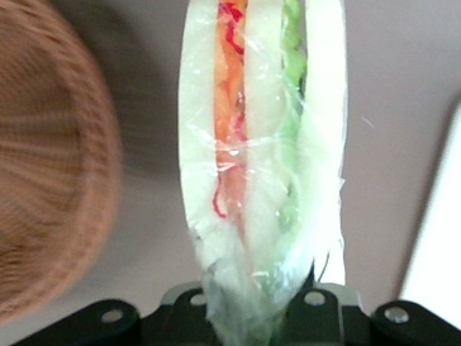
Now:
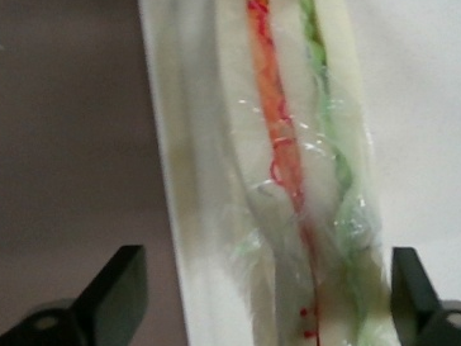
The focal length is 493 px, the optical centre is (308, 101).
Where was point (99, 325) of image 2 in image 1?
on the gripper
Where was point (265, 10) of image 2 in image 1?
moved
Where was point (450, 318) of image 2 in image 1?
on the gripper
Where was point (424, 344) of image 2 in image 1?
on the gripper
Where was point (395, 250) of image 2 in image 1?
on the gripper
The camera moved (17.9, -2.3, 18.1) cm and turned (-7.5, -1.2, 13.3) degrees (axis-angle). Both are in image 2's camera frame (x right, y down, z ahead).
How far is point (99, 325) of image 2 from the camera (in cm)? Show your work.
Match in image 1: it moves with the camera, so can't triangulate
Depth by eye ~ 11.8 cm
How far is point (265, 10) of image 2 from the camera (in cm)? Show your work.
Match in image 1: it moved, so can't triangulate
Depth by eye ~ 16.9 cm
